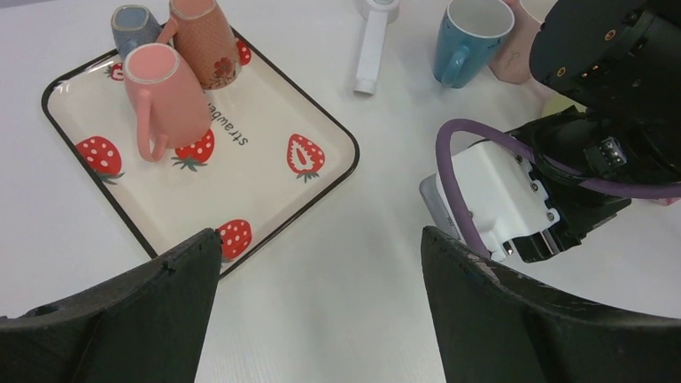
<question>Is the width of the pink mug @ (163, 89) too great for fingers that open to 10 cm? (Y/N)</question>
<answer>N</answer>
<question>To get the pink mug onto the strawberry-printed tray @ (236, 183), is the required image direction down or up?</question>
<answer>down</answer>
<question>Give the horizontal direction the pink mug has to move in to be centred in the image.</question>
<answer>right</answer>
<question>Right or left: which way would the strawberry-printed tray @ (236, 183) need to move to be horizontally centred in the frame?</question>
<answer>right</answer>
